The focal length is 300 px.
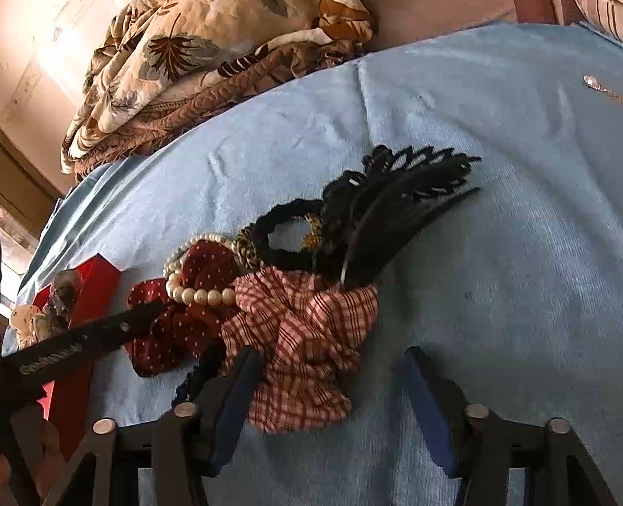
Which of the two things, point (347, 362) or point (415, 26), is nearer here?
point (347, 362)

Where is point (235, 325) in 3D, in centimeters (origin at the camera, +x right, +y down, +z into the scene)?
(-3.4, 3.2, 12.7)

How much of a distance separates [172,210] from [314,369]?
25.1 cm

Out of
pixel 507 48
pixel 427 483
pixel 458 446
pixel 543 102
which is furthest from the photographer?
pixel 507 48

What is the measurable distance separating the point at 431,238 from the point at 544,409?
0.327 feet

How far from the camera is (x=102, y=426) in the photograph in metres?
0.060

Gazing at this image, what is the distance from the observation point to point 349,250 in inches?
4.81

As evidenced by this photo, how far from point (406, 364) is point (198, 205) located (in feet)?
0.773

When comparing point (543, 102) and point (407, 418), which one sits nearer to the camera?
point (407, 418)

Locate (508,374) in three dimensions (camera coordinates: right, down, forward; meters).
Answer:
(0.078, 0.047, 0.092)

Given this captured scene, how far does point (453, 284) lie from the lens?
0.411 ft

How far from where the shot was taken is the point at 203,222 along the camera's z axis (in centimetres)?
24.6

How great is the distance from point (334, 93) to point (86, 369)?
37.4 centimetres

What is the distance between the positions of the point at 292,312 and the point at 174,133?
1.592ft

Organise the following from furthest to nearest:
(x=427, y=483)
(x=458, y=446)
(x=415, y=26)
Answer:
(x=415, y=26)
(x=427, y=483)
(x=458, y=446)

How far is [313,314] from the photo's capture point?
0.118 m

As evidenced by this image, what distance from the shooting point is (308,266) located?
144mm

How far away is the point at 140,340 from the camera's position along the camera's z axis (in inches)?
6.11

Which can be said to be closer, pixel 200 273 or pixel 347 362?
pixel 347 362

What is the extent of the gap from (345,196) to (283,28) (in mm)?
380

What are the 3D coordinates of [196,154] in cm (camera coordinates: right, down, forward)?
(-15.0, -12.9, 35.3)

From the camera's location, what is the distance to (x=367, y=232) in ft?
0.409

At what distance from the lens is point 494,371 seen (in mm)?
95
